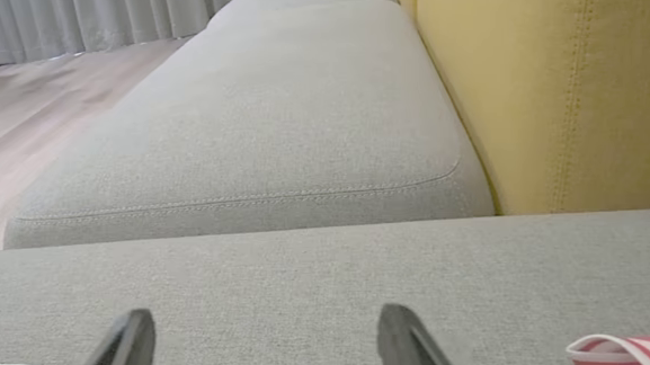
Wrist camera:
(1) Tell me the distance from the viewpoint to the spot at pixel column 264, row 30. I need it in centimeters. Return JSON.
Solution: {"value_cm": 120.9}
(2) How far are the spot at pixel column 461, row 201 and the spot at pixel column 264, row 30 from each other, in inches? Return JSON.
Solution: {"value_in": 29.8}
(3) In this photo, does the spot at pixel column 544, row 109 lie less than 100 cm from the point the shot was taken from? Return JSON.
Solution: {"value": true}
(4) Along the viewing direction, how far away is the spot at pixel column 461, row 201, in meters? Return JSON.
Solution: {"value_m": 0.581}
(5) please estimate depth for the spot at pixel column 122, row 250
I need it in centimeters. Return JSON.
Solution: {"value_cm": 42.0}
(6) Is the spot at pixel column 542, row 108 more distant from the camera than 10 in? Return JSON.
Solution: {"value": true}
